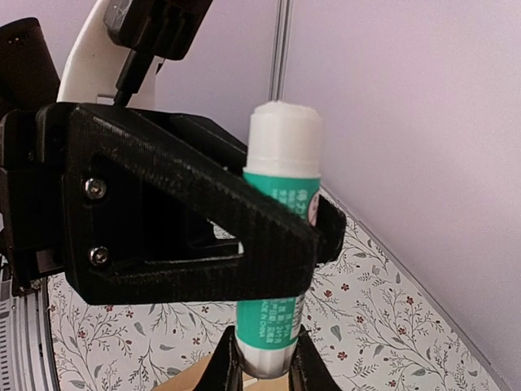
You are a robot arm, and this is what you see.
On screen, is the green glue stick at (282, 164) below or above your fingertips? Above
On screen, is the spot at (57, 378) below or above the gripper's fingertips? Below
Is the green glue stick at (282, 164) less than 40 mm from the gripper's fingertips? No
